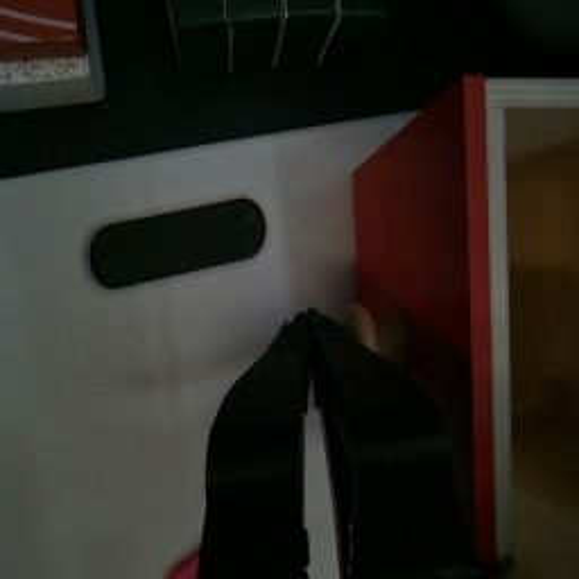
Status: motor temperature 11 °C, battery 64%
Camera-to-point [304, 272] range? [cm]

about 18.0 centimeters

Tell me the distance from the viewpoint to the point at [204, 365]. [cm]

about 17.4 centimeters

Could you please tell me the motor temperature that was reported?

The motor temperature is 11 °C.

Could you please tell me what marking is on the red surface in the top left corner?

Pale curved lines

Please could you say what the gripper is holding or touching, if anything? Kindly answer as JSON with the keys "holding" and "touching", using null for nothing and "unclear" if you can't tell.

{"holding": null, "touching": "unclear"}

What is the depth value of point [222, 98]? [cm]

about 17.1 centimeters

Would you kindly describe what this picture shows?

A dimly lit view from above shows a black gripper over a pale surface with a dark rounded slot, beside an open red-sided cabinet or box.

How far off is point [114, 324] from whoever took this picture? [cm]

about 16.5 centimeters

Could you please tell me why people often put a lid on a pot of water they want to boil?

A lid keeps the heat in, so the water boils faster.

